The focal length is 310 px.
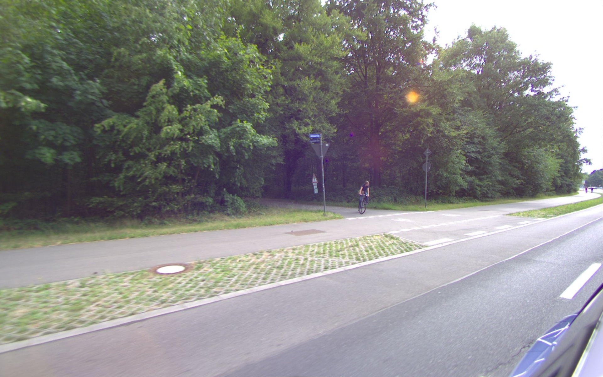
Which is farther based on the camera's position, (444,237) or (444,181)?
(444,181)

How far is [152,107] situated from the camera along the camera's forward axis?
932 centimetres

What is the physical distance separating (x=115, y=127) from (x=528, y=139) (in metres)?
37.6

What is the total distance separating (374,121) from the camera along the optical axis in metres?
24.3

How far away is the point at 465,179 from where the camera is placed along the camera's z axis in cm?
2479

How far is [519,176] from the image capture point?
38775 millimetres

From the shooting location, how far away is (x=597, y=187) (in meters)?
80.0

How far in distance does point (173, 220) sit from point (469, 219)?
12.1 m

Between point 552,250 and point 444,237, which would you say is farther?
point 444,237

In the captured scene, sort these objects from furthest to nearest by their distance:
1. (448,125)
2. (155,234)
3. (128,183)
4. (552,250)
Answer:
(448,125)
(128,183)
(155,234)
(552,250)

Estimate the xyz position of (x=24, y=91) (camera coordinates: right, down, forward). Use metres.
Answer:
(-7.36, -2.42, 8.43)

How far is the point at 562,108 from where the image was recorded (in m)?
31.8

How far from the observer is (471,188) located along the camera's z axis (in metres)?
27.2

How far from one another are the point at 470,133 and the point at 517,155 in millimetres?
20193

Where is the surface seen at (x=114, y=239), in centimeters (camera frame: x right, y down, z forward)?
(-464, 133, 791)

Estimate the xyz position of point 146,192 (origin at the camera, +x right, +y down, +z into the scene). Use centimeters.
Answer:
(-533, 26, 1103)

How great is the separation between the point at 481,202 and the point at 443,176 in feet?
12.9

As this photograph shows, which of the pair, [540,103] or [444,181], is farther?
[540,103]

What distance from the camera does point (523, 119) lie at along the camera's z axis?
32041mm

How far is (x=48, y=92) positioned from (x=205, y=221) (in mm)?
5884

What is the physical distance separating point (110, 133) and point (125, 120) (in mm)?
723

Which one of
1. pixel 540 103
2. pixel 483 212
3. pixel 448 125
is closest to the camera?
pixel 483 212

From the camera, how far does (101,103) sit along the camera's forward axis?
9.15 m
